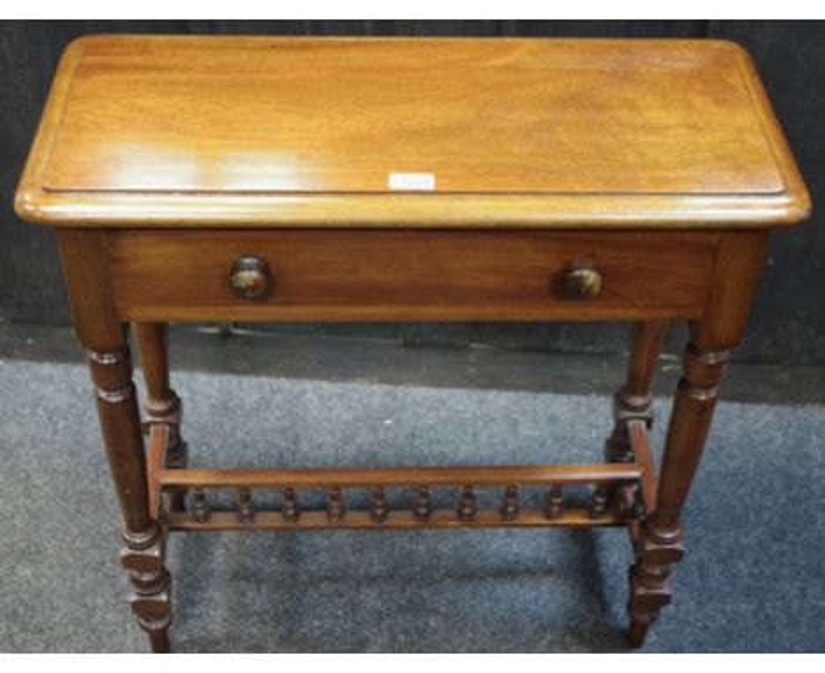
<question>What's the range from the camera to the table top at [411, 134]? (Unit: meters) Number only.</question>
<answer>1.829</answer>
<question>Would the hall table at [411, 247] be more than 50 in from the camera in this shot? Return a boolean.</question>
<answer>True</answer>
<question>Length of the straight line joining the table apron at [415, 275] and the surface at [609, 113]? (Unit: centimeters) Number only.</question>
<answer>26.8</answer>
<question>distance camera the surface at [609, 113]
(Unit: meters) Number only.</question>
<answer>1.868</answer>
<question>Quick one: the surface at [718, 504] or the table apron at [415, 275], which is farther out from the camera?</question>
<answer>surface at [718, 504]</answer>
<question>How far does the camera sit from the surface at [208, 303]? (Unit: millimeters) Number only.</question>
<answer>1812</answer>
